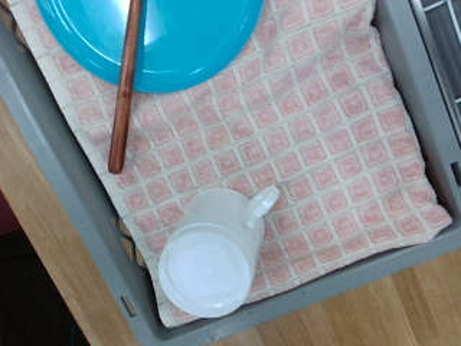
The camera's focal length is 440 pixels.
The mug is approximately 6.2 cm in width.
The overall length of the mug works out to 10.3 cm.
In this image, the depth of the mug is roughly 30.1 cm.
